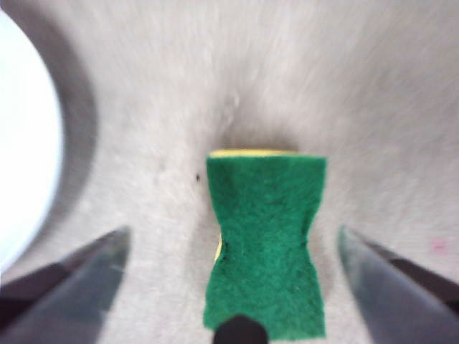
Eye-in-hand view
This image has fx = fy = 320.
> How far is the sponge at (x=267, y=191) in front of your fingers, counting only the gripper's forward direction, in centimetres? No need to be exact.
4 cm.
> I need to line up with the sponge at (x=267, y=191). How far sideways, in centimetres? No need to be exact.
Right by 2 cm.
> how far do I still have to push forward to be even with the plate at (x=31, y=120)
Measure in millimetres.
81 mm.
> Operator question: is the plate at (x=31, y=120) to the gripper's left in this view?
Yes.
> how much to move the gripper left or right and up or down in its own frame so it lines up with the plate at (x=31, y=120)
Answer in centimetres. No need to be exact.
Left by 12 cm, up by 3 cm.
